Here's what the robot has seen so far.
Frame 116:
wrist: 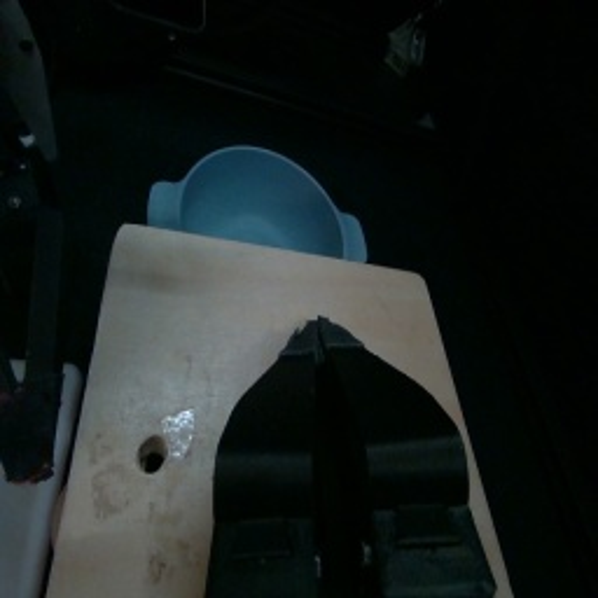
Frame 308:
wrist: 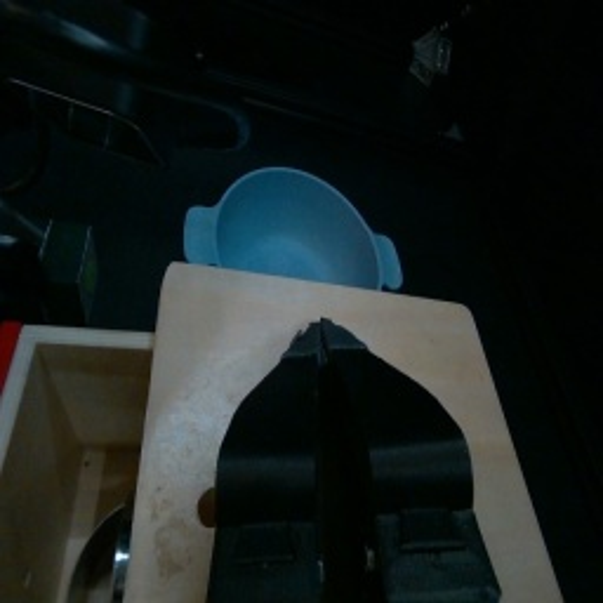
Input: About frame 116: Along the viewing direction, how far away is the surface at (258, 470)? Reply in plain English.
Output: Close to 0.072 meters.
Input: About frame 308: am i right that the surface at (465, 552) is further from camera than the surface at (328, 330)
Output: nope
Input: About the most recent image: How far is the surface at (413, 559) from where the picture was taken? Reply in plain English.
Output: Approximately 0.068 meters.
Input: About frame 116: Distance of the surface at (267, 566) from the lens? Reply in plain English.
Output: Depth: 0.067 meters.
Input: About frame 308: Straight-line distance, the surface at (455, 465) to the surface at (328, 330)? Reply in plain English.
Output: That's roughly 0.063 meters.
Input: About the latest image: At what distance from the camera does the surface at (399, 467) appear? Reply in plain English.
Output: About 0.072 meters.
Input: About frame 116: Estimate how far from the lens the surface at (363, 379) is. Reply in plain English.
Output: Close to 0.097 meters.
